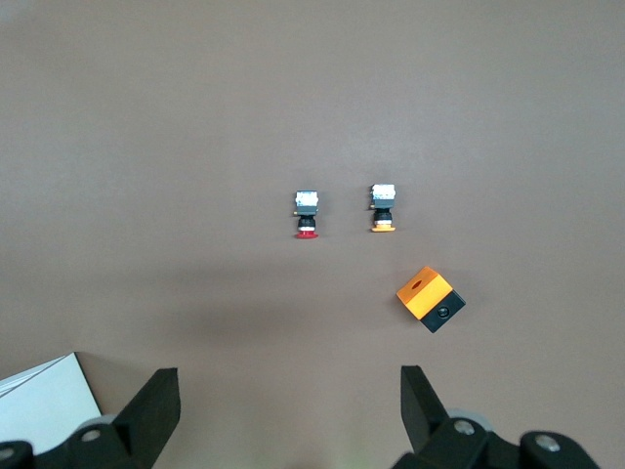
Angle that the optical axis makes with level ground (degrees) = 84
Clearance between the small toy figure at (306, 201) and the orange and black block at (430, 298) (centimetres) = 16.2
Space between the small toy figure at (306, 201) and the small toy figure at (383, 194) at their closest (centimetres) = 8.7
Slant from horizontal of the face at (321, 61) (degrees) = 0
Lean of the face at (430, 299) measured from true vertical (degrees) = 85
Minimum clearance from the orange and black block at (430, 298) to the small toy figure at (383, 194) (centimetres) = 7.9
